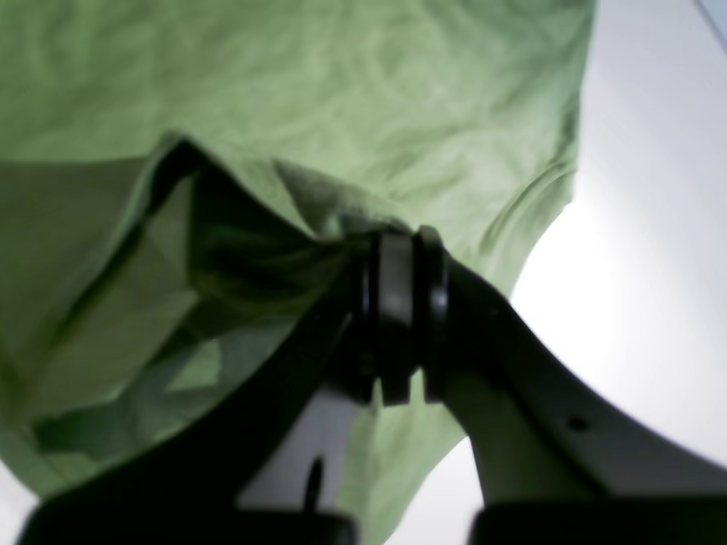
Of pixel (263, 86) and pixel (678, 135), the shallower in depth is pixel (263, 86).
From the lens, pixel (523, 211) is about 23.2 cm away.
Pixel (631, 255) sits 27.9 cm from the camera.
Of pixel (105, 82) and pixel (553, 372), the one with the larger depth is pixel (105, 82).
